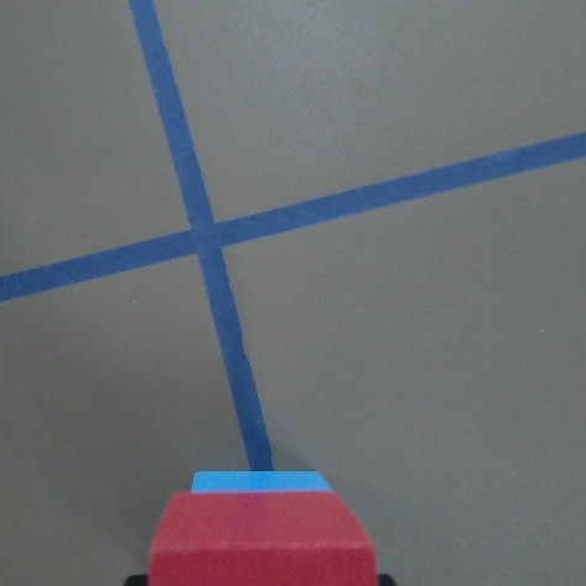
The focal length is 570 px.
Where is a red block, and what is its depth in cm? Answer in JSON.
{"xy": [216, 537], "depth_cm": 13.4}
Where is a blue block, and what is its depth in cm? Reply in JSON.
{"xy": [206, 481], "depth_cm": 20.7}
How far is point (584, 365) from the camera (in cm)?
22.4
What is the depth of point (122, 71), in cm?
23.7
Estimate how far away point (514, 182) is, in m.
0.231
